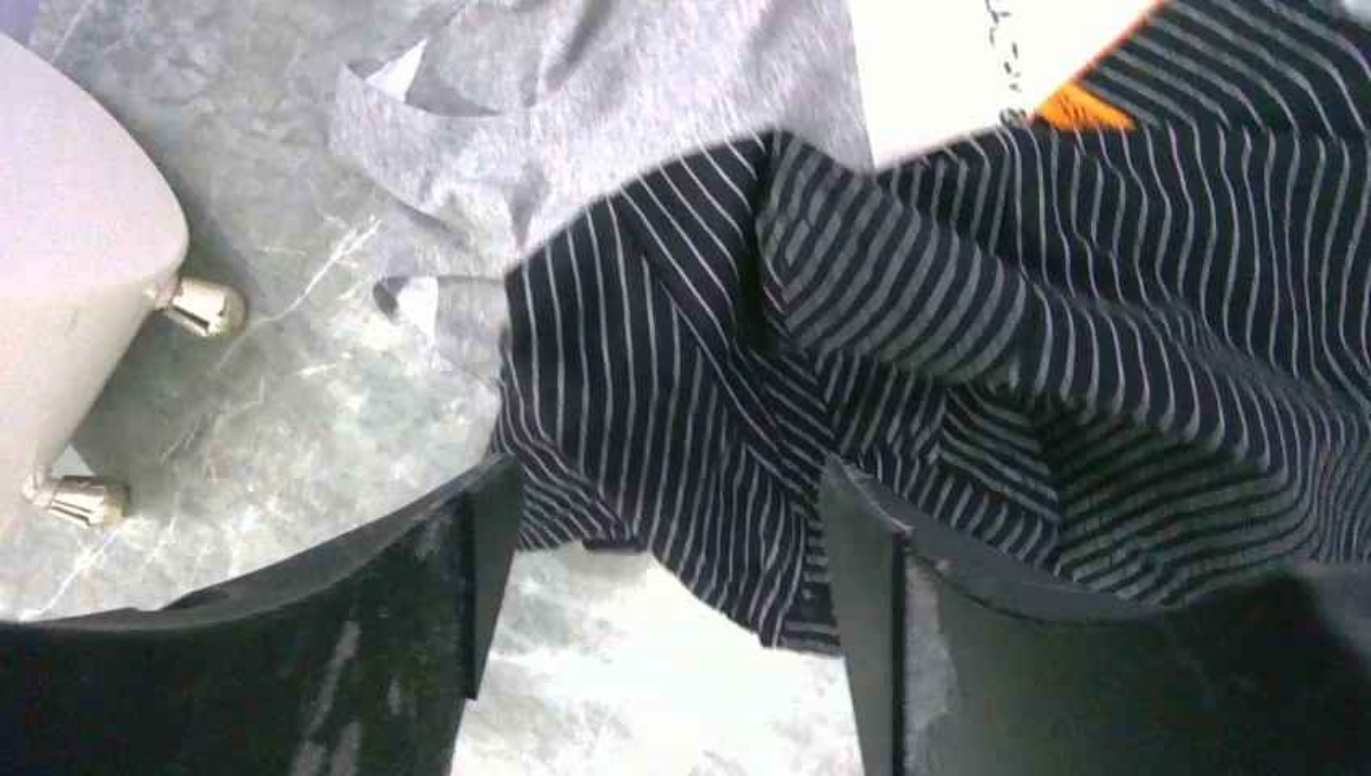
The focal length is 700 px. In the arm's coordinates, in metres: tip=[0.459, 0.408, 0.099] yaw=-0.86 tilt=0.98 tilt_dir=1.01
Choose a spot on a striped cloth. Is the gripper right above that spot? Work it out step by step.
Striped cloth: pixel (1045, 322)
Going straight down, the gripper lands at: (703, 467)
Offset right in the image ≈ 0.074 m
Offset up in the image ≈ 0.031 m
Image right, in the arm's axes = (cos(yaw), sin(yaw)) = (cos(-0.86), sin(-0.86)) = (0.652, -0.758)
Image up, in the arm's axes = (-sin(yaw), cos(yaw)) = (0.758, 0.652)
Move = offset right · image right + offset up · image up = 0.074 · (0.652, -0.758) + 0.031 · (0.758, 0.652) = (0.072, -0.036) m
Goal = tip + move = (0.459, 0.408) + (0.072, -0.036) = (0.531, 0.372) m
Length of the move = √(0.072² + (-0.036)²) = 0.080 m
Lined up (within 0.02 m)? 0.080 ≥ 0.02, so no
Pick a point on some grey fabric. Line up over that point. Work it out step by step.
Grey fabric: pixel (568, 89)
Going straight down, the gripper lands at: (703, 467)
Offset right in the image ≈ -0.073 m
Offset up in the image ≈ 0.127 m
Image right, in the arm's axes = (cos(yaw), sin(yaw)) = (cos(-0.86), sin(-0.86)) = (0.652, -0.758)
Image up, in the arm's axes = (-sin(yaw), cos(yaw)) = (0.758, 0.652)
Move = offset right · image right + offset up · image up = -0.073 · (0.652, -0.758) + 0.127 · (0.758, 0.652) = (0.049, 0.138) m
Goal = tip + move = (0.459, 0.408) + (0.049, 0.138) = (0.508, 0.546) m
Length of the move = √(0.049² + 0.138²) = 0.146 m
Lined up before moving (within 0.02 m)? 0.146 ≥ 0.02, so no
